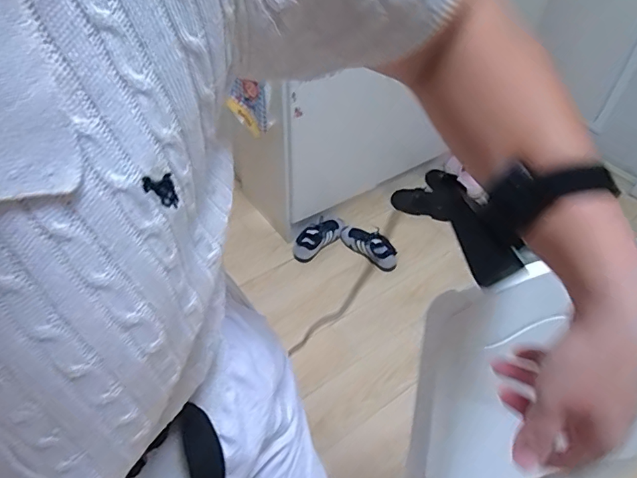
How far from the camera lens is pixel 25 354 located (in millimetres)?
162

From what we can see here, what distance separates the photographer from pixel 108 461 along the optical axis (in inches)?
8.01

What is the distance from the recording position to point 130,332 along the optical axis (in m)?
0.179

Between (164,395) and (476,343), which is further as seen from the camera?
(476,343)

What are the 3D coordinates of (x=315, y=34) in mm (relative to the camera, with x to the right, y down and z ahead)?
(-1, -101, 231)

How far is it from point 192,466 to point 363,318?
1.118 metres

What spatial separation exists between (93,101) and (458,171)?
1699mm

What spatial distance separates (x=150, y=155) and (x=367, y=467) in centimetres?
114.0

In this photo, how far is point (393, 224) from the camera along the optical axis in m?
1.696

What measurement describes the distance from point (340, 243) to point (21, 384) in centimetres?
146.6

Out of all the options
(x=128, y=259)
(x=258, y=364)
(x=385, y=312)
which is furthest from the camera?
(x=385, y=312)

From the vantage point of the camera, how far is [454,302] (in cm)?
41.2

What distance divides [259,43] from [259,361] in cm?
29.9

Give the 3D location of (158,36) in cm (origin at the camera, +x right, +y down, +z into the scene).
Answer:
(-5.4, -6.9, 15.8)

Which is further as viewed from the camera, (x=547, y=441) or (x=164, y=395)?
(x=547, y=441)

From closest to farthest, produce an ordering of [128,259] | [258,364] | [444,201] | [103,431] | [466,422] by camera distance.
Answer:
[128,259] → [103,431] → [258,364] → [466,422] → [444,201]

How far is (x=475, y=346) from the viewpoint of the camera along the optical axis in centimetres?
43.8

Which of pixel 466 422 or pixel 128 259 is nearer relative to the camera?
pixel 128 259

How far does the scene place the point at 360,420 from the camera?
1212 millimetres

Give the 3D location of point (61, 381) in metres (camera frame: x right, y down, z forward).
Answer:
(-0.094, 0.052, 0.170)

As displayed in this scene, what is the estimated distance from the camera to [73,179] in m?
0.153

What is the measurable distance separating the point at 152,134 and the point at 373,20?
0.135 m

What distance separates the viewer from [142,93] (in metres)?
0.159
